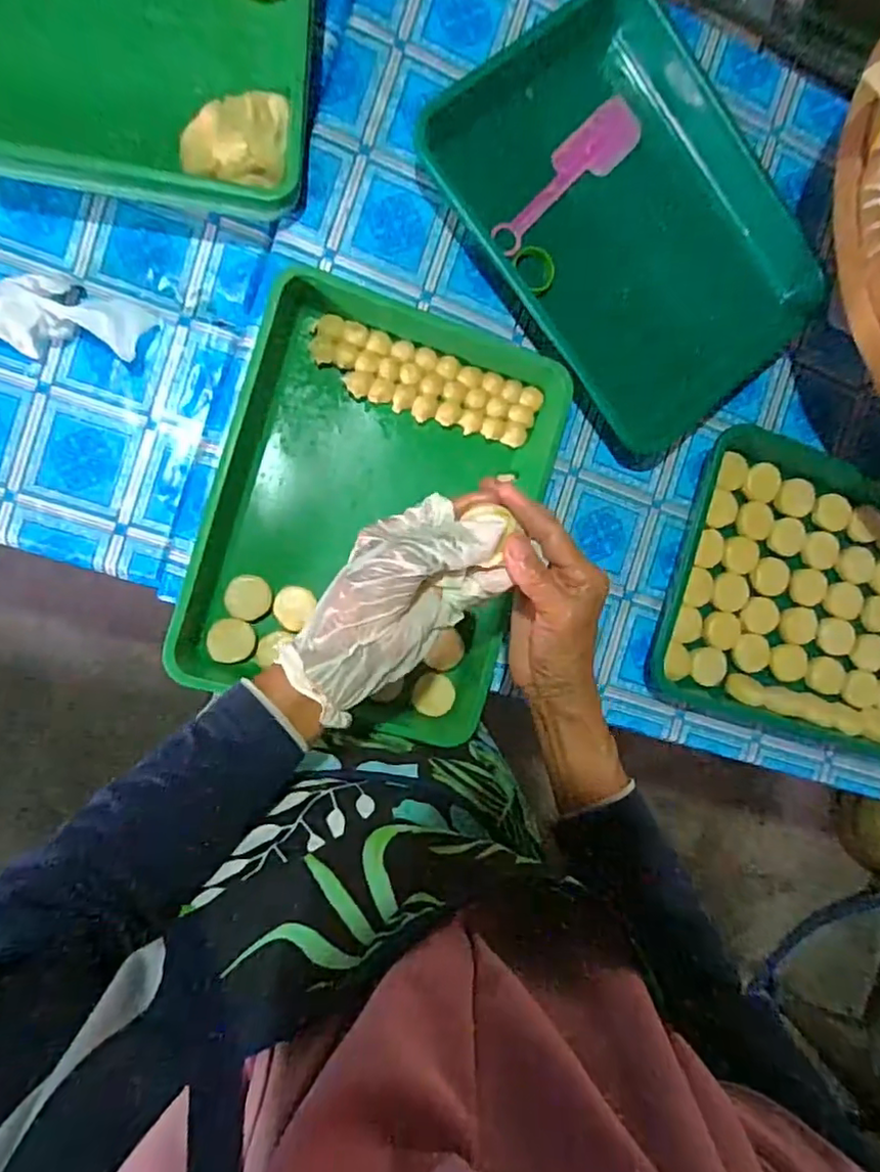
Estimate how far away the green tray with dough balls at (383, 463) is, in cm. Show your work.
Edges: (328, 273), (199, 691)
Physical span ≈ 39.2 cm
Apparent span = √((328 - 199)² + (691 - 273)²) = 437 px
Focal length ≈ 610 px
Depth = focal length · physical span / apparent span = 610 · 39.2 / 437 = 54.7 cm
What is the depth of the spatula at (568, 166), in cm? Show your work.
Edges: (494, 238), (628, 104)
Physical span ≈ 18.0 cm
Apparent span = √((628 - 494)² + (238 - 104)²) = 190 px
Depth = focal length · physical span / apparent span = 610 · 18.0 / 190 = 57.8 cm
